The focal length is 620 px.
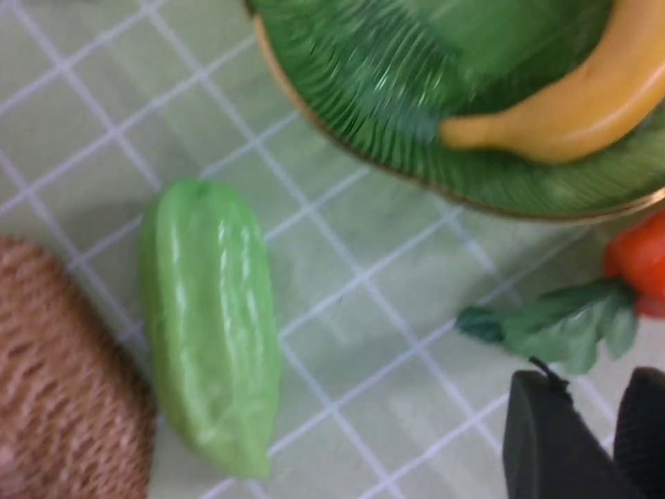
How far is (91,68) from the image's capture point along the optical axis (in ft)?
0.958

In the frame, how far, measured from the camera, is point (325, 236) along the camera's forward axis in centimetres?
27.9

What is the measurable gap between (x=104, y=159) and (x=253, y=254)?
92 millimetres

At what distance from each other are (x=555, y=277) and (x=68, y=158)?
22.4cm

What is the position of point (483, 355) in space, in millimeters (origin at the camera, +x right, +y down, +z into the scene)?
(66, 46, 272)

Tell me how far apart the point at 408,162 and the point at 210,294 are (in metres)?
0.092

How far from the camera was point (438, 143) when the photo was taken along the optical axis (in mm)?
256

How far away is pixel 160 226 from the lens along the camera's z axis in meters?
0.238

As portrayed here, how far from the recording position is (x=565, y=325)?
240mm

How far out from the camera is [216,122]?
0.282 m

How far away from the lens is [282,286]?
27.7cm

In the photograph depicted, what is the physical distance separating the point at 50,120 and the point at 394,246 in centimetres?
16.7

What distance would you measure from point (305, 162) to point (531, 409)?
0.198 metres

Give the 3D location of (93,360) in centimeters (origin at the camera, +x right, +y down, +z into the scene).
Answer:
(-9.3, 4.3, 24.5)

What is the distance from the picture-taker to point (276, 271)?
0.278 meters

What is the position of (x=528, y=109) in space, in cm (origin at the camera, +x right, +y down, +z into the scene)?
(7.4, -5.3, 23.8)

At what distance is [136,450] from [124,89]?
0.159 meters

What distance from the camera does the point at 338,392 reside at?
0.888 ft
